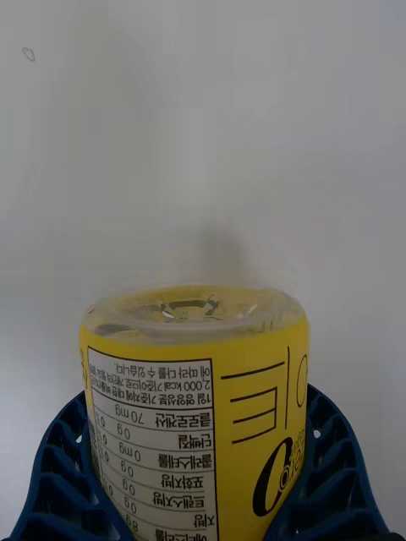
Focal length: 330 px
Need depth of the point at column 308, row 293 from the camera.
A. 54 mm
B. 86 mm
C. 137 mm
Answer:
C. 137 mm
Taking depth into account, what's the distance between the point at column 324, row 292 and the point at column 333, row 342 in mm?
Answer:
22 mm
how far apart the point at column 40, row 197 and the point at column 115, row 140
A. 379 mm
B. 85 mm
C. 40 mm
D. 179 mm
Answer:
C. 40 mm
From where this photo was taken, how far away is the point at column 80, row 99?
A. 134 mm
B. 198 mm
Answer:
A. 134 mm
